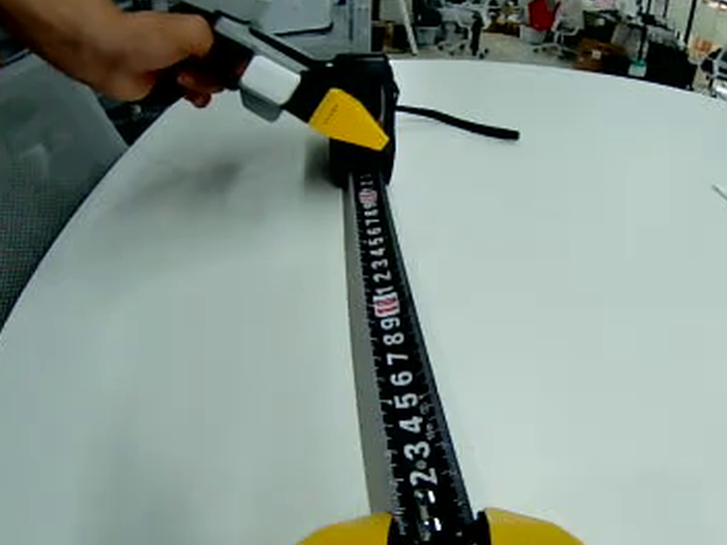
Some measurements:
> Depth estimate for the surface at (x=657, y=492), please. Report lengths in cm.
That's 11.9 centimeters.
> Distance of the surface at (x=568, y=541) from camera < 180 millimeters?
yep
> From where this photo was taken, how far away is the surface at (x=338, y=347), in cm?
The depth is 18.8 centimeters.
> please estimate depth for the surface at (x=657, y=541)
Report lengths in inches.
It's 4.1 inches away.
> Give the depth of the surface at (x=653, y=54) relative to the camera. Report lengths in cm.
352.9 centimeters from the camera.
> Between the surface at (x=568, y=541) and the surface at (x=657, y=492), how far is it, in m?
It comes to 0.081 meters.
